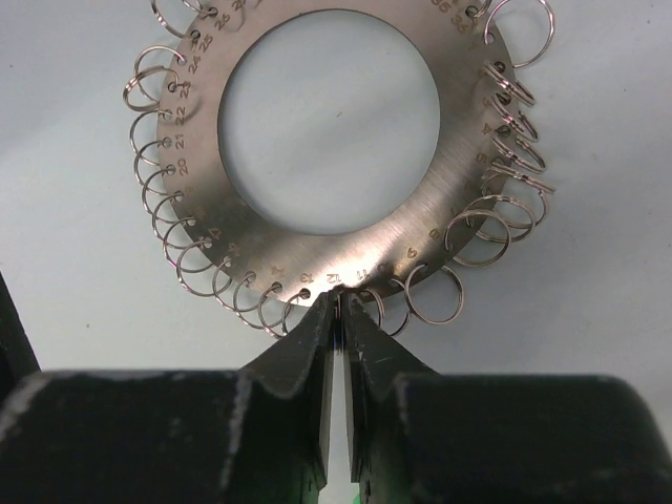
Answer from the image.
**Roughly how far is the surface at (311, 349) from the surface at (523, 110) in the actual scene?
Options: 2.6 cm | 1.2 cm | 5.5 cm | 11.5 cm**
11.5 cm

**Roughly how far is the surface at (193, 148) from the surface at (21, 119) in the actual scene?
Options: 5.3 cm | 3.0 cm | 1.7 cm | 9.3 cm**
9.3 cm

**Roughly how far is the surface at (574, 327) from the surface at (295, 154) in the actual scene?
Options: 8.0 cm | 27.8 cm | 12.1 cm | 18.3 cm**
12.1 cm

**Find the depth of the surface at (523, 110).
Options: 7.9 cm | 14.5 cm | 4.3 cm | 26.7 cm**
14.5 cm

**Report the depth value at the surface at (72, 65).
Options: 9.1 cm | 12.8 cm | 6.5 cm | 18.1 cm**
18.1 cm

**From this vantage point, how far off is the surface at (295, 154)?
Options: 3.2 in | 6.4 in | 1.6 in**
6.4 in

